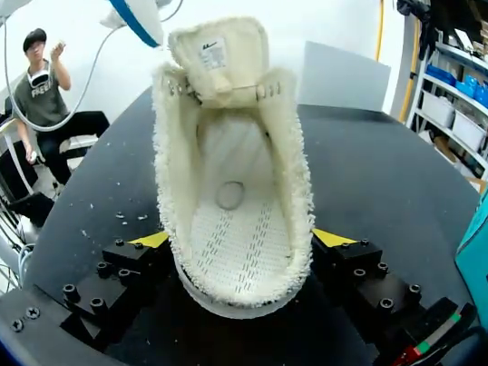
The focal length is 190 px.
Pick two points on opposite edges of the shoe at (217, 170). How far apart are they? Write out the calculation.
Actual size ≈ 7.3 cm
Edge pixels: (156, 178), (306, 160)
Size in the image = sqrt((306 - 156)^2 + (178 - 160)^2) = 151 px
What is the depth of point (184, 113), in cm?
12.4
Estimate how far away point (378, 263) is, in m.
0.063
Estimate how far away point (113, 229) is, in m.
0.117
